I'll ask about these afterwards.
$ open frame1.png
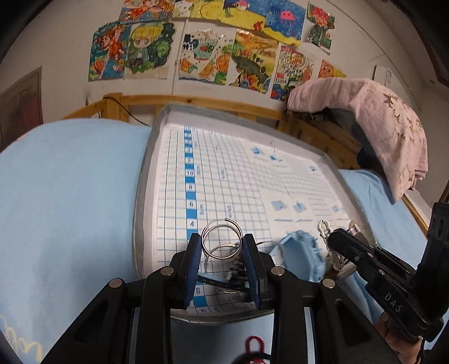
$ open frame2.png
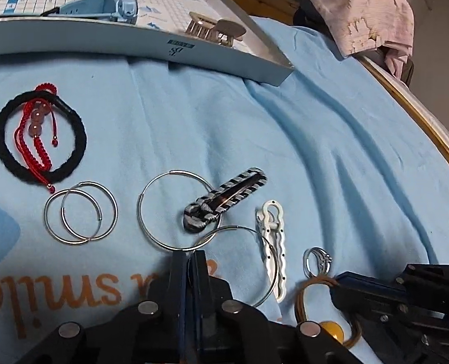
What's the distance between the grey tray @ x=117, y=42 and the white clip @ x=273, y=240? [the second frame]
approx. 16.7 centimetres
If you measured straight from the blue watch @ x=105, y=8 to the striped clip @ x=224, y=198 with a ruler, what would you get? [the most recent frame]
approx. 16.5 centimetres
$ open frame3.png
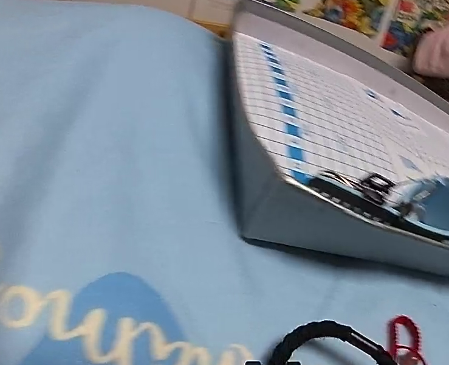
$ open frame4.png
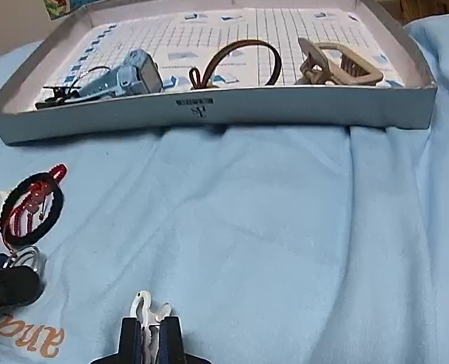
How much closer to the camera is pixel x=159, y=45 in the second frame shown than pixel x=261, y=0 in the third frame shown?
80.4 centimetres
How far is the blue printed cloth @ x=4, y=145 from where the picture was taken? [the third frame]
approx. 12.0 centimetres
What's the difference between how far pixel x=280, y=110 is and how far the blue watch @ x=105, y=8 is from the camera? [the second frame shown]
approx. 9.3 centimetres
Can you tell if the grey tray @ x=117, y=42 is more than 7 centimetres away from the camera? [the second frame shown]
yep
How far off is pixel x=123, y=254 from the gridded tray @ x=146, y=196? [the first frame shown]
approx. 5.2 centimetres
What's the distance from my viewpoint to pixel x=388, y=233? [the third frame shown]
approx. 14.9 centimetres
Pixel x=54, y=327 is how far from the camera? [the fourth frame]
approx. 12.9 centimetres
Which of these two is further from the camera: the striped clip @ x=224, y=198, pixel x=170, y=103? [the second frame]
pixel x=170, y=103
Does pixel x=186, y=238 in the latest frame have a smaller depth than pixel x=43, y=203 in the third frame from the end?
nope
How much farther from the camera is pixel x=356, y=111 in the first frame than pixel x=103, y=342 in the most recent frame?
29.3 centimetres
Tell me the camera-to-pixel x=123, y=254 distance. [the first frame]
approx. 11.3 centimetres
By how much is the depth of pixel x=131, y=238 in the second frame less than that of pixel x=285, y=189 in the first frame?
13.2 centimetres
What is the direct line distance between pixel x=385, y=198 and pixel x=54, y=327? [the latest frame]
approx. 15.3 centimetres
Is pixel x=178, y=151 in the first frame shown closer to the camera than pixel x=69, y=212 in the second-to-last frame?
nope
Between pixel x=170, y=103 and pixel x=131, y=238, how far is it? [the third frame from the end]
approx. 10.6 centimetres
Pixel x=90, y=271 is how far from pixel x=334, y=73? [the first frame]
approx. 143.9 centimetres
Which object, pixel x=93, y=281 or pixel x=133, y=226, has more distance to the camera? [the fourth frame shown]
pixel x=133, y=226
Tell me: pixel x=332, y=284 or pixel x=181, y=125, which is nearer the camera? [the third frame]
pixel x=332, y=284
